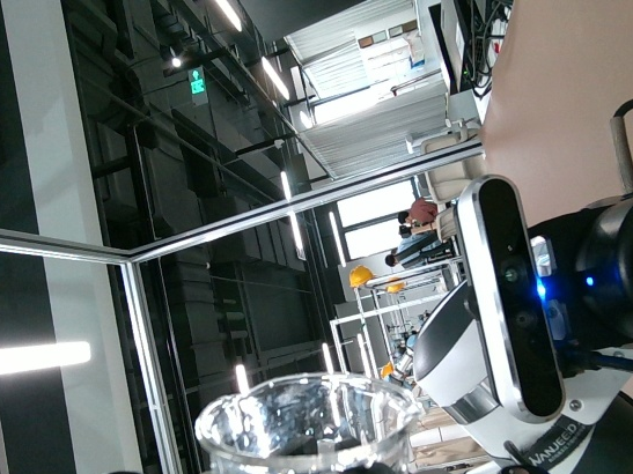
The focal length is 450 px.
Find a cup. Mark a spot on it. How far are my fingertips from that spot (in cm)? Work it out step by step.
Where the fingertips would meet: pixel (329, 442), depth: about 16.4 cm
Cup: pixel (314, 434), depth: about 13.0 cm
Forward = object depth - fingertip depth = 13.0 - 16.4 = -3.4 cm
Right of the fingertips: about -0.2 cm
Down from the fingertips: about -1.5 cm
Straight-line distance = sqrt(forward^2 + right^2 + down^2) = sqrt((-3.4)^2 + (-0.2)^2 + (-1.5)^2) = 3.7 cm
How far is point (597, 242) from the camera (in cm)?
18.3
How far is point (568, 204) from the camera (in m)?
0.691
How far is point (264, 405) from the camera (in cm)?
12.9
